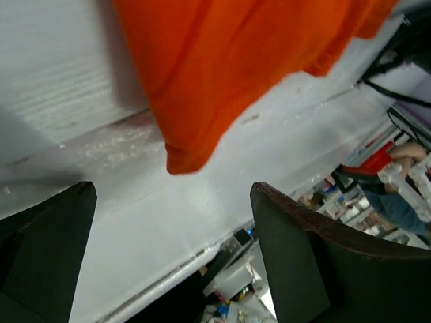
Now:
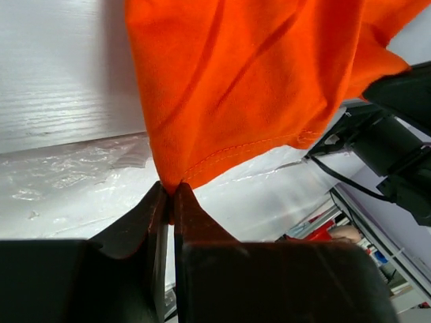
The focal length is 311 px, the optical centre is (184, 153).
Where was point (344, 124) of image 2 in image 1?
[402, 35]
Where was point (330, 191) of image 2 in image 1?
[388, 112]
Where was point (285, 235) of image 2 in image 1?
[340, 166]
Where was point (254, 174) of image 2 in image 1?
[302, 112]
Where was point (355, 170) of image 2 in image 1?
[415, 83]
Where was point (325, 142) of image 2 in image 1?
[380, 61]
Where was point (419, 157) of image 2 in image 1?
out of view
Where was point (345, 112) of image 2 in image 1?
[404, 20]
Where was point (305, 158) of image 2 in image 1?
[357, 83]
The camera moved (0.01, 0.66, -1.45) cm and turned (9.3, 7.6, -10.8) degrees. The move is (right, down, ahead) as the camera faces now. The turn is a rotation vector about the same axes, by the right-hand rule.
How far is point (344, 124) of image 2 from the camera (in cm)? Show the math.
In image 1: (402, 35)
Lens distortion: small
Without the rotation = (402, 35) rotated by (-9.3, -7.6, 10.8) degrees = (351, 130)
Disparity in x = 351 - 344 = 7 px, too small to triangulate
Estimated depth: about 35.3 cm
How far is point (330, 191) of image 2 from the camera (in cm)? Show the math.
In image 1: (388, 112)
Lens distortion: small
Without the rotation = (388, 112) rotated by (-9.3, -7.6, 10.8) degrees = (333, 196)
Disparity in y = 196 - 191 = 5 px, too small to triangulate
Estimated depth: about 72.8 cm
